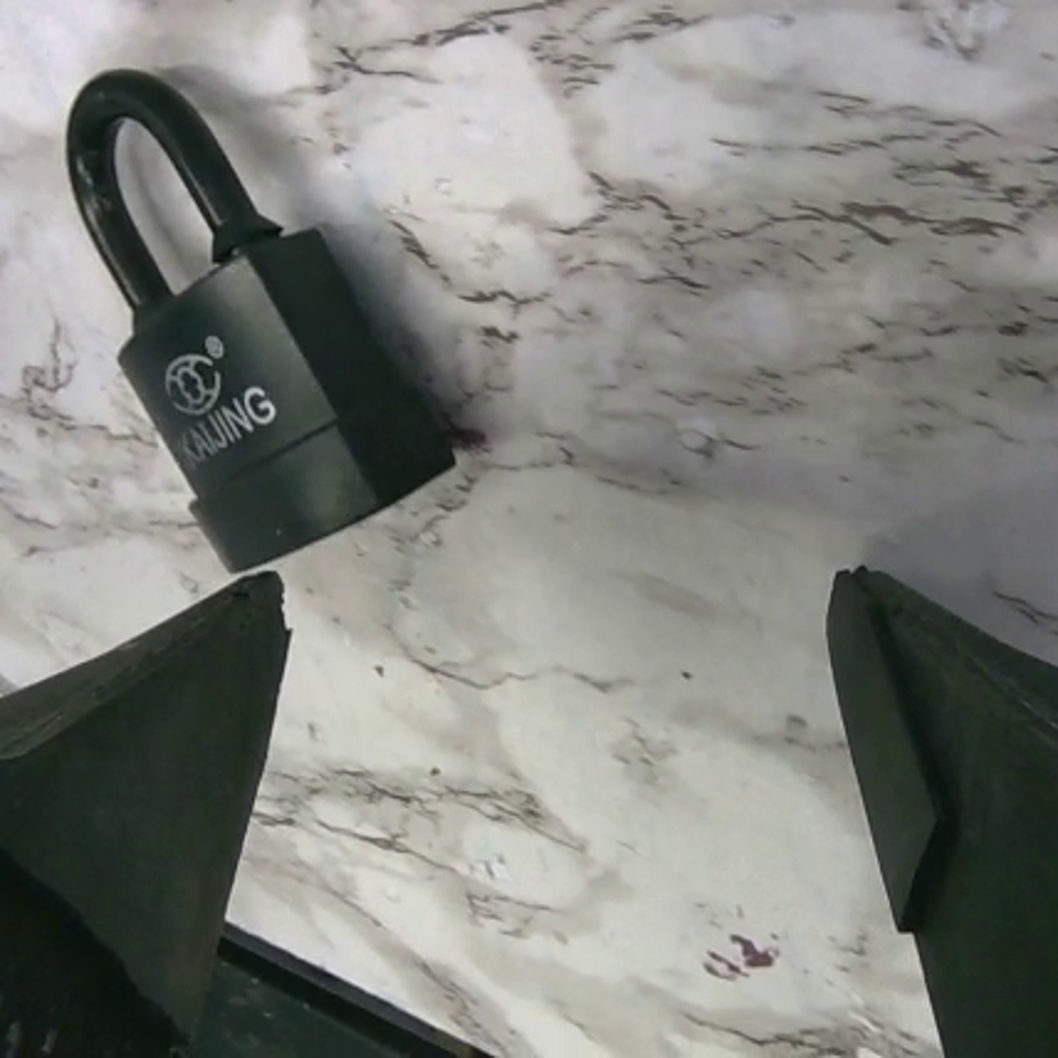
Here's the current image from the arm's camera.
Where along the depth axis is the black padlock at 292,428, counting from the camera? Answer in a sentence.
The black padlock at 292,428 has a depth from the camera of 15.9 cm.

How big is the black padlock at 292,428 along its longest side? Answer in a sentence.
At full length, the black padlock at 292,428 measures close to 8.7 cm.

